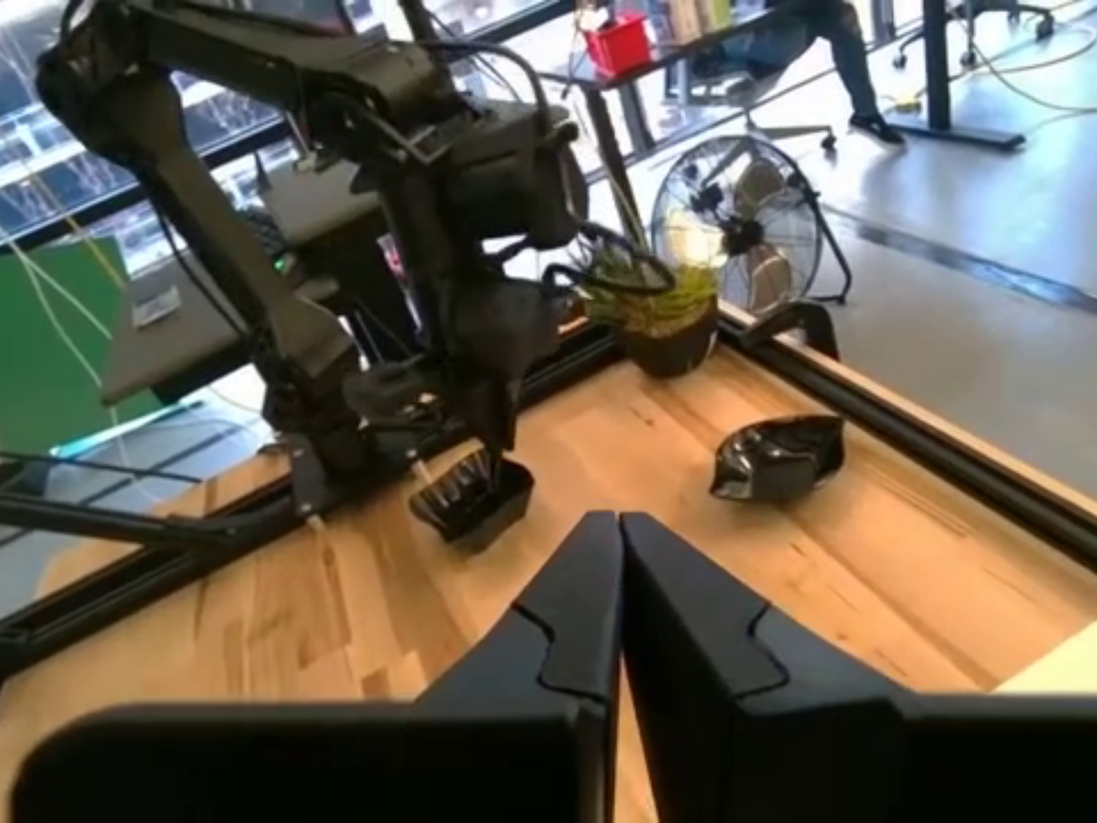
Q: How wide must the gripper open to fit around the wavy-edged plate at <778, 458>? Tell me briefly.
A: Looks like 8.7 cm.
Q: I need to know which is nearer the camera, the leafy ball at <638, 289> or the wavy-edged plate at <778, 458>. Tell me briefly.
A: Looks like the wavy-edged plate.
